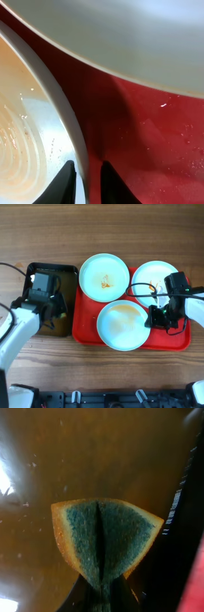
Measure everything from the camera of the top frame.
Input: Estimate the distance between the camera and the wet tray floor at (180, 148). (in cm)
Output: 8
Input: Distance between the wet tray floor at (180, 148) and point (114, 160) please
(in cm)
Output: 4
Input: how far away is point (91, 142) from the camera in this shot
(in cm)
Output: 10
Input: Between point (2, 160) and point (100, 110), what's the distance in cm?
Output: 8
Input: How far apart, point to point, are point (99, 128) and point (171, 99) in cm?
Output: 4
